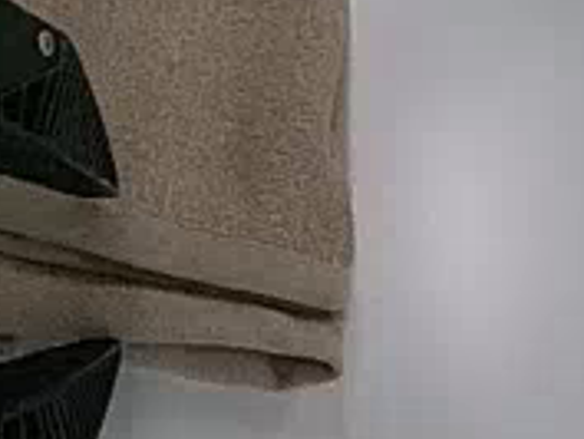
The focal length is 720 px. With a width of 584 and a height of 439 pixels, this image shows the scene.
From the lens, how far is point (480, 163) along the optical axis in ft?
1.045

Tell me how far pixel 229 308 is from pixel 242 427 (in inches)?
1.41

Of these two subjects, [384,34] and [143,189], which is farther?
[384,34]

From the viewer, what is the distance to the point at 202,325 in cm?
20.9

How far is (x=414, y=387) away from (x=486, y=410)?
3.0 centimetres

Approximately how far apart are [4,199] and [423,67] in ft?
0.666

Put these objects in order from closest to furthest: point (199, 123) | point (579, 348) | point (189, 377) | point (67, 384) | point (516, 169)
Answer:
point (67, 384)
point (189, 377)
point (199, 123)
point (579, 348)
point (516, 169)

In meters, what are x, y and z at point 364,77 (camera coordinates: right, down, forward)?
(0.033, -0.062, 0.318)

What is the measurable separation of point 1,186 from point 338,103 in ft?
0.403

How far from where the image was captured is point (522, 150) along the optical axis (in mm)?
336

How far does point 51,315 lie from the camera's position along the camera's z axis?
8.28 inches

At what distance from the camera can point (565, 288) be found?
0.297m

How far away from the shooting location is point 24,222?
0.694ft

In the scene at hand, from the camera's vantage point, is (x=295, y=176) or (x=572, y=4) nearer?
(x=295, y=176)

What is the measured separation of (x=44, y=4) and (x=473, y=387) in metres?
0.197

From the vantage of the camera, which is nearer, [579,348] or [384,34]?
[579,348]

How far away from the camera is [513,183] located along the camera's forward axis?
0.320 metres

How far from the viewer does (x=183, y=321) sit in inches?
8.19

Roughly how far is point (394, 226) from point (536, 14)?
203 mm

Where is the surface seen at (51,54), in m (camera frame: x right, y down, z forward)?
(-0.053, -0.036, 0.168)

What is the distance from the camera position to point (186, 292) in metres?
0.214

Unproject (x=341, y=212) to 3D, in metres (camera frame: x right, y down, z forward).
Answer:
(0.017, -0.002, 0.241)

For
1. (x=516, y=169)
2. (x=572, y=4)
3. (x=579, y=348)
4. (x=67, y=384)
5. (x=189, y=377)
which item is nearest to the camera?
(x=67, y=384)
